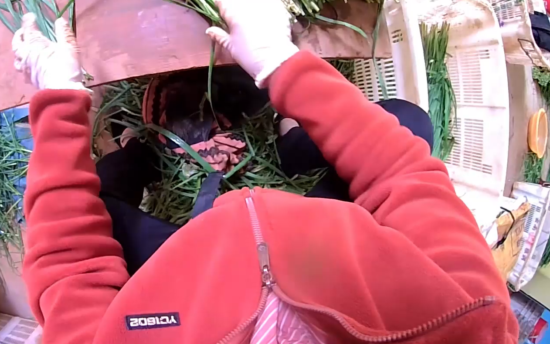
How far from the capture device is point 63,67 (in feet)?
0.67

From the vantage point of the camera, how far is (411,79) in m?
0.49

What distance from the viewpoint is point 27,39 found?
0.612 ft

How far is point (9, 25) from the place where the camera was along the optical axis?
0.24 meters

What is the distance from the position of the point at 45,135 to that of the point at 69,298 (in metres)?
0.17

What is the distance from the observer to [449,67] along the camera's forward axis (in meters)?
0.78

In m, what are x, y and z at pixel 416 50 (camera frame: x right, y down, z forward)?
(0.297, -0.231, 0.443)

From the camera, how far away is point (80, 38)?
0.982 feet

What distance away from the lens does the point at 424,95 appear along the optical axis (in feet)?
1.53

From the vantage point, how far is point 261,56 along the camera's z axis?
0.904ft

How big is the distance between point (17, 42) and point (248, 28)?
1.002 feet

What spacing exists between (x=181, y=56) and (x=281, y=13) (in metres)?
0.17

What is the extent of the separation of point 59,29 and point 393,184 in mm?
424

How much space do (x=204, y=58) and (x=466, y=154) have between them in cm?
92.2

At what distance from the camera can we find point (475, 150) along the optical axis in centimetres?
74.4

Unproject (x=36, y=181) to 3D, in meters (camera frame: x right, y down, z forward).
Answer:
(-0.240, 0.017, 0.192)

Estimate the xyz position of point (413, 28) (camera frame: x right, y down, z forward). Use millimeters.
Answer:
(296, -274, 433)

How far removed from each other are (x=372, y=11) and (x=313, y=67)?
0.890 ft
